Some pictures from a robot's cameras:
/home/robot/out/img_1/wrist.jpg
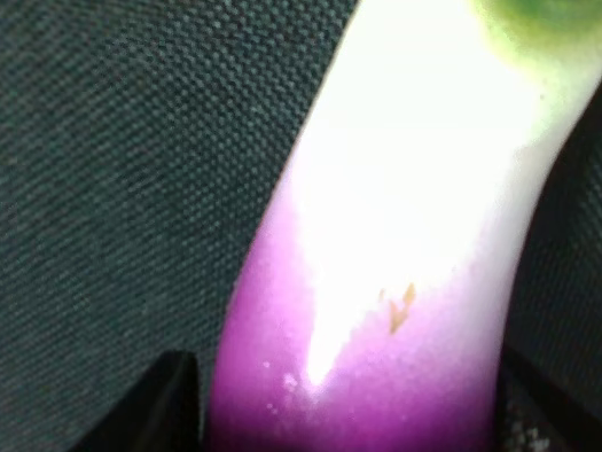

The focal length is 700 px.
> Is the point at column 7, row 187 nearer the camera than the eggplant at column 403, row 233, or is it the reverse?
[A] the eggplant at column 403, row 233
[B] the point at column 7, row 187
[A]
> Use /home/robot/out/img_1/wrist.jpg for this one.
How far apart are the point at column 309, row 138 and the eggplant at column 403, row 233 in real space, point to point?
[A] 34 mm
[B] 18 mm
[B]
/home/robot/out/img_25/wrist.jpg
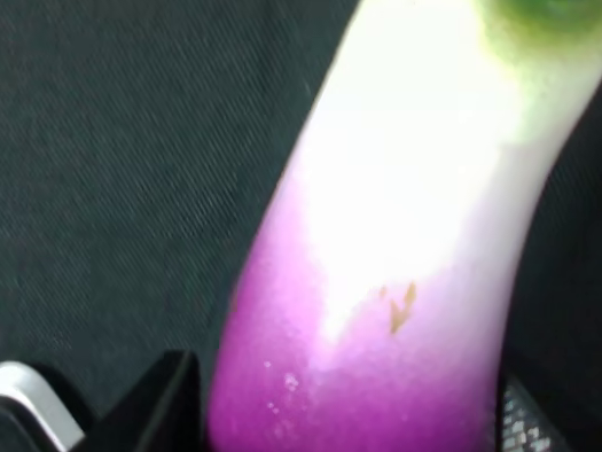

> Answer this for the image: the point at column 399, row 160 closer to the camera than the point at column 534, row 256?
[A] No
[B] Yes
[B]
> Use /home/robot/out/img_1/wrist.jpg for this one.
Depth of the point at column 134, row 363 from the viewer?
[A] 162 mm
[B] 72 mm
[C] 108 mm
[A]
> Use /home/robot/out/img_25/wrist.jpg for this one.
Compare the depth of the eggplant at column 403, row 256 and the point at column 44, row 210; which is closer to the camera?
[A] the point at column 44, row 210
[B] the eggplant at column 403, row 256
[B]
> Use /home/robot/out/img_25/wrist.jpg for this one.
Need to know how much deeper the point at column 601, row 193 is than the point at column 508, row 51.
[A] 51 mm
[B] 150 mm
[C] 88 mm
[B]
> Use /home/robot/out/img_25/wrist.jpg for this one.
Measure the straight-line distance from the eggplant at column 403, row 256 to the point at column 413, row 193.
8 mm
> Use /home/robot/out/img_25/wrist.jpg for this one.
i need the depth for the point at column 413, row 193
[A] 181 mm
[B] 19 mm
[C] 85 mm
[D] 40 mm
[C]
